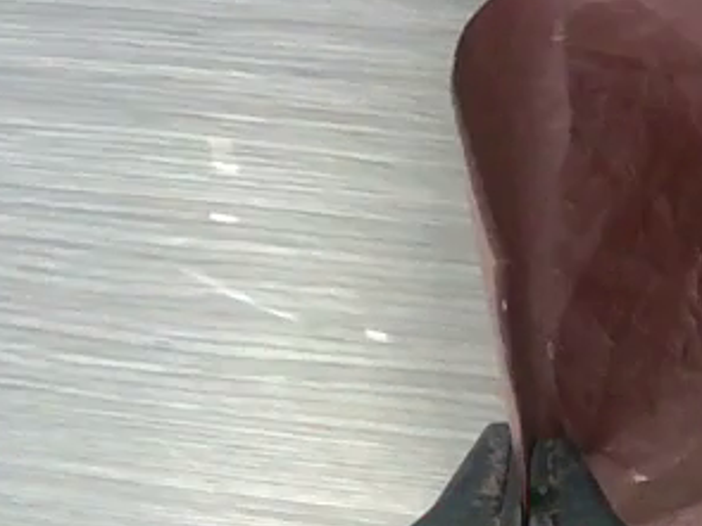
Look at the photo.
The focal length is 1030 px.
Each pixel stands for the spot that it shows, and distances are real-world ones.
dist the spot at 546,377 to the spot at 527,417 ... 0.6 cm
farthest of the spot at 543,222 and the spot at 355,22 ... the spot at 355,22
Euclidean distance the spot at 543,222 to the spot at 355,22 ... 18.1 cm
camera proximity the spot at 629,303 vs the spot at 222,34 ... the spot at 629,303
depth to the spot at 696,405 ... 13.1 cm
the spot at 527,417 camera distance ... 12.6 cm
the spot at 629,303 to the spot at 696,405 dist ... 1.8 cm
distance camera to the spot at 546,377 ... 12.6 cm
